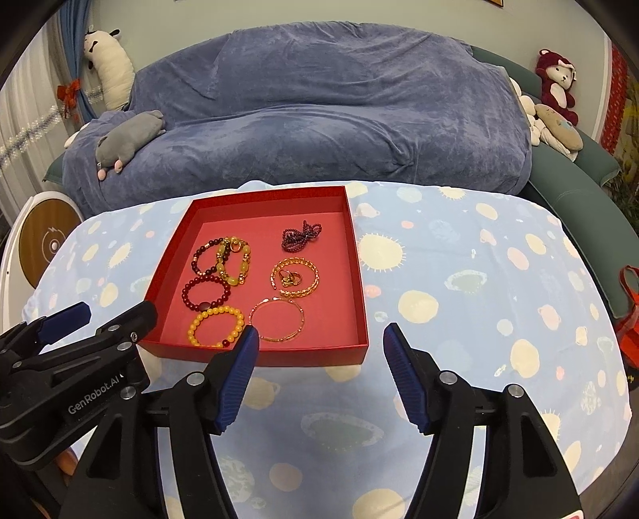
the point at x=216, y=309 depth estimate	266 millimetres.
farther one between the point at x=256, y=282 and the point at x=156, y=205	The point at x=156, y=205.
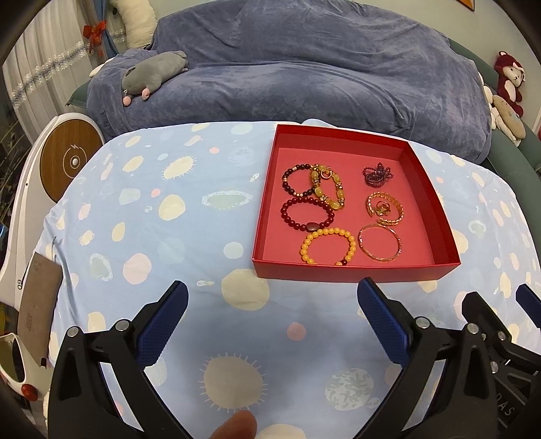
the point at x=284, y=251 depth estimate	240 millimetres.
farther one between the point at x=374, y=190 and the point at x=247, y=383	The point at x=374, y=190.
